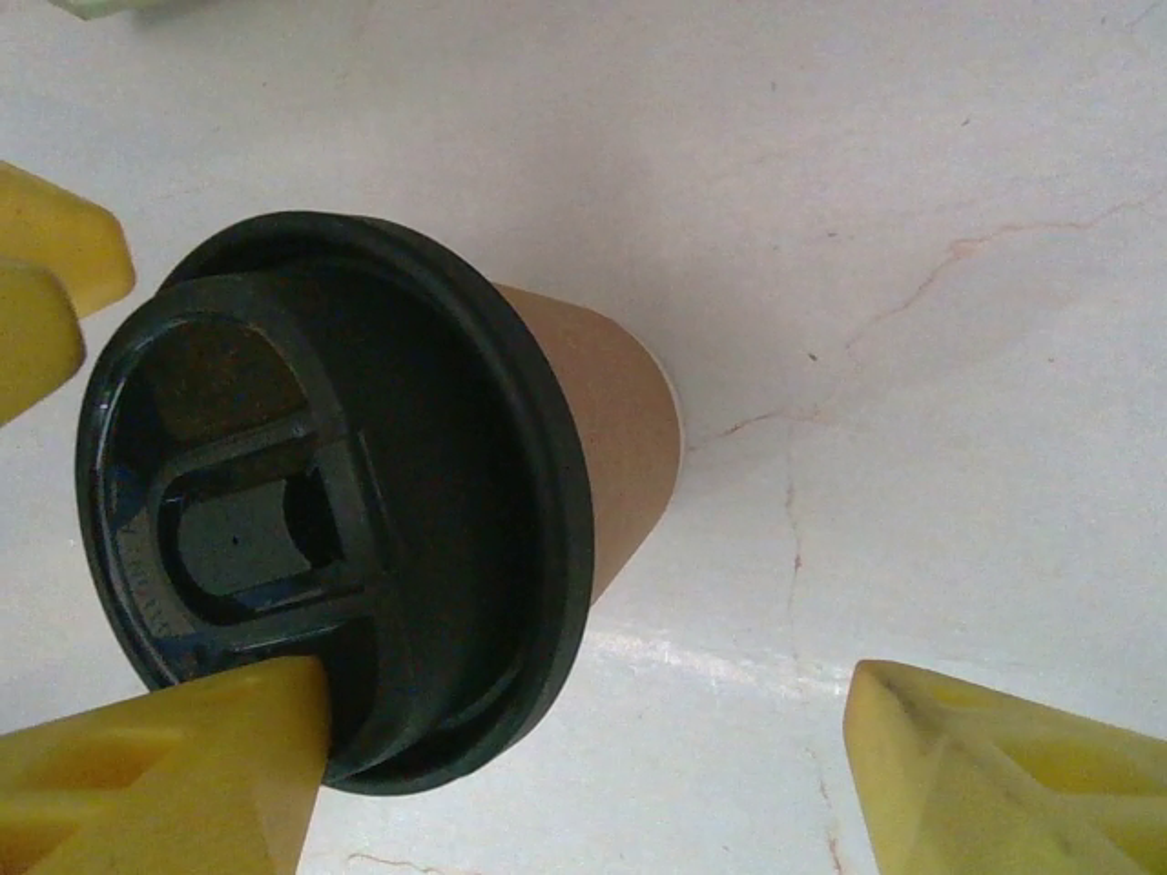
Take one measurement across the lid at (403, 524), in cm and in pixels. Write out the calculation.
Physical span ≈ 7.8 cm
Endpoints: (100, 356), (582, 624)
Apparent span = √((582 - 100)² + (624 - 356)²) = 551 px
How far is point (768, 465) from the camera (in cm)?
16.7
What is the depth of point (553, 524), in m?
0.088
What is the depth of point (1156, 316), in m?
0.131
